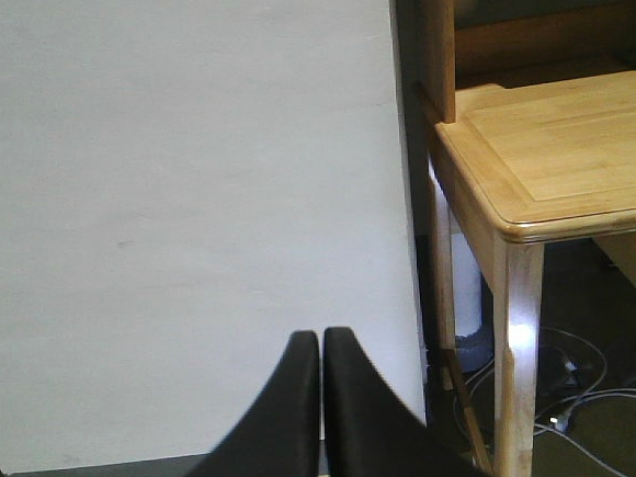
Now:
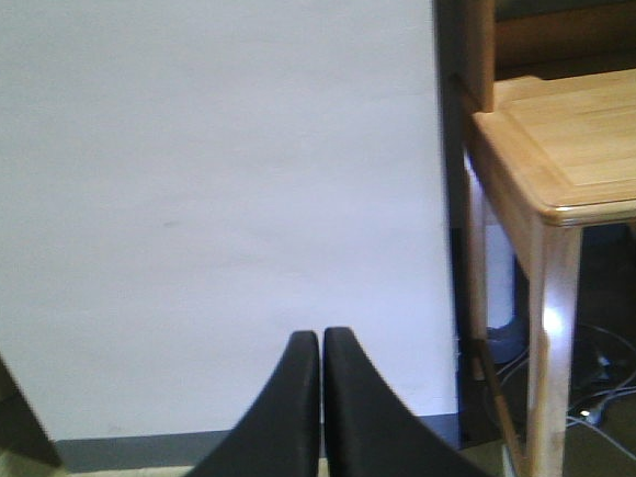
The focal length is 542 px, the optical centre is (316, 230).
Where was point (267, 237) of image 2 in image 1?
[226, 253]
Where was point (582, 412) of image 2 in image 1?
[551, 419]
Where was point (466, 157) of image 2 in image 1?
[430, 166]
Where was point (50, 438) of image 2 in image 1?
[3, 471]
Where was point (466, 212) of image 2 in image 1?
[431, 221]
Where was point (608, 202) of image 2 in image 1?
[570, 217]
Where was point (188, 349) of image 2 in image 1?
[146, 371]
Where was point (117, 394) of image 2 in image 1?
[73, 420]
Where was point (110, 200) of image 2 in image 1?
[57, 218]
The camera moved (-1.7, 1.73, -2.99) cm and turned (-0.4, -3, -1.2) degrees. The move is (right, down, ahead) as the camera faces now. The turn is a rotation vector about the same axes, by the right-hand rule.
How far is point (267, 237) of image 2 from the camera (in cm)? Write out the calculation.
In image 1: (226, 253)
Lens distortion: small
Corrected for the turn = (226, 253) rotated by (0.4, 3, 1.2) degrees = (255, 247)
Parallax in x = 255 − 267 = -12 px
Pixels from centre = 255 − 316 = -61 px
Depth = (focal length × move right − pixels from centre × move ahead) ÷ parallax = (542 × (-1.7) − (-61) × (-2.99)) ÷ (-12) = (-921.4 − 182.39) ÷ (-12) = -1103.79 ÷ (-12) = 92.0 cm
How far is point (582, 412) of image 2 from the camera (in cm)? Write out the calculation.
In image 1: (551, 419)
Lens distortion: small
Corrected for the turn = (551, 419) rotated by (0.4, 3, 1.2) degrees = (581, 425)
Parallax in y = 425 − 412 = 13 px
Pixels from centre = 425 − 230 = 195 px
Depth = (focal length × move down − pixels from centre × move ahead) ÷ parallax = (542 × 1.73 − 195 × (-2.99)) ÷ 13 = (937.66 − (-583.05)) ÷ 13 = 1520.71 ÷ 13 = 117.0 cm
